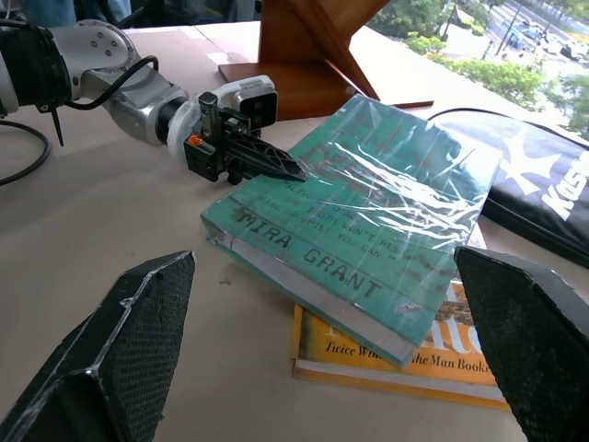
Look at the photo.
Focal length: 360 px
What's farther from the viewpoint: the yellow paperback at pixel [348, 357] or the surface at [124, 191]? the surface at [124, 191]
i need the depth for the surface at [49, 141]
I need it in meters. around 0.365 m
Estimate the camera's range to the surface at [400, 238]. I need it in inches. around 10.0 in
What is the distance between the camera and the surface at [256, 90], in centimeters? around 32.1 cm
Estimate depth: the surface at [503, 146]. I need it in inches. around 16.9 in
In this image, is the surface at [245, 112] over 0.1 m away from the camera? yes
